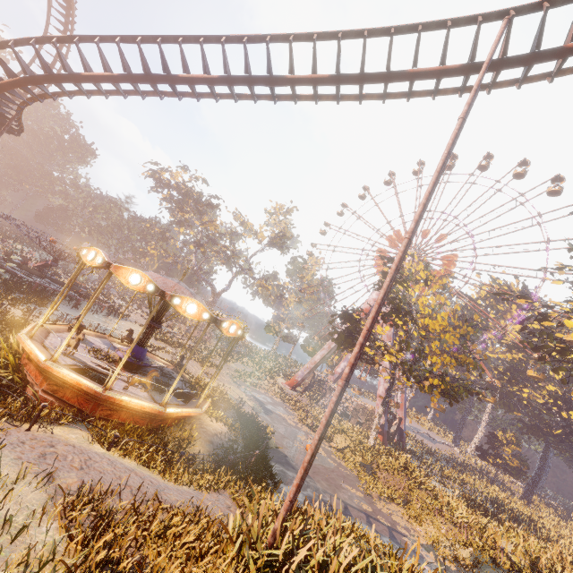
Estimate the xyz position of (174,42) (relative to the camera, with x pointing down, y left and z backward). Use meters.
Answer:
(-9.88, 4.55, -11.60)

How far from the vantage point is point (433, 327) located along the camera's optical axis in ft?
85.5

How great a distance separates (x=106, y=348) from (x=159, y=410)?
580cm

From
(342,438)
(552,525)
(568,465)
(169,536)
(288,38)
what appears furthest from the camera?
(568,465)

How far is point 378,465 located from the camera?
22219mm

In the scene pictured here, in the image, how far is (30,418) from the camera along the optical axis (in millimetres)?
8430

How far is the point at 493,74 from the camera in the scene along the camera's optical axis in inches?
393

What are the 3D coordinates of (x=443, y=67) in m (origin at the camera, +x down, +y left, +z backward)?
(-7.44, -5.34, -9.74)

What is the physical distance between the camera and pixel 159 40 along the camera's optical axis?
1141 centimetres

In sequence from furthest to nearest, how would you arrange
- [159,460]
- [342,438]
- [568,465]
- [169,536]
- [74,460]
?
[568,465]
[342,438]
[159,460]
[74,460]
[169,536]

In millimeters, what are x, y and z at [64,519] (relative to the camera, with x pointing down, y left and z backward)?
(3755, 3568, -4613)

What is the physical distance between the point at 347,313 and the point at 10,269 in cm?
2857

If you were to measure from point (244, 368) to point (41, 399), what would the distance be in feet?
103

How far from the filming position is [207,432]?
11508mm

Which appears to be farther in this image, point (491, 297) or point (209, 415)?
point (491, 297)

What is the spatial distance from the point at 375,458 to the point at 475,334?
15.1 meters

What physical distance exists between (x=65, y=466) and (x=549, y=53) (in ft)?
56.4

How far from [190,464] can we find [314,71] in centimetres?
1444

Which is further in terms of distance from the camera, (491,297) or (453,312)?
(491,297)

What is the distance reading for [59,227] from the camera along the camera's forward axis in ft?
197

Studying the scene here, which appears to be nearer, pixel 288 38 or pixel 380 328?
pixel 288 38

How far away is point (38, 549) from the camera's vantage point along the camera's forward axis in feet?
12.9

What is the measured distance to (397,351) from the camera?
24.5 meters
